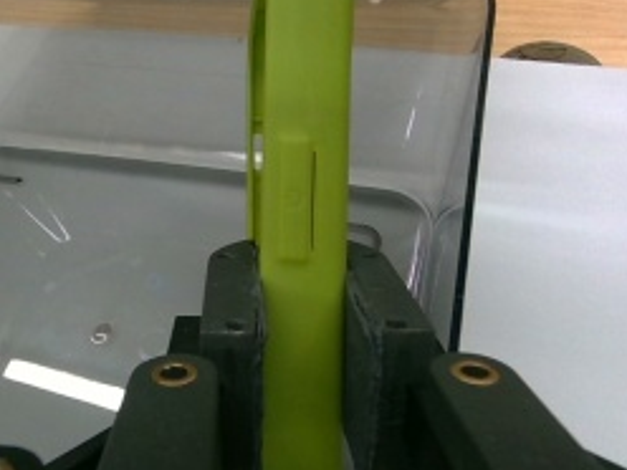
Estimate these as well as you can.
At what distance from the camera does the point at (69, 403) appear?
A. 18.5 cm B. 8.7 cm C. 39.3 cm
A.
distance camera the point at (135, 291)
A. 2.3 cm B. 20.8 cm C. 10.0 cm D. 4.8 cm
B.
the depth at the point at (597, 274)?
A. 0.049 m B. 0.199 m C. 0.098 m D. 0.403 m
B.
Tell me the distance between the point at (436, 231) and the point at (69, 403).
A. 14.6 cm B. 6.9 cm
A.
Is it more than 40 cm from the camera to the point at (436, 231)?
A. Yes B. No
B.
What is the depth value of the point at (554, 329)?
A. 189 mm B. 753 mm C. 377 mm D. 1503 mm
A.
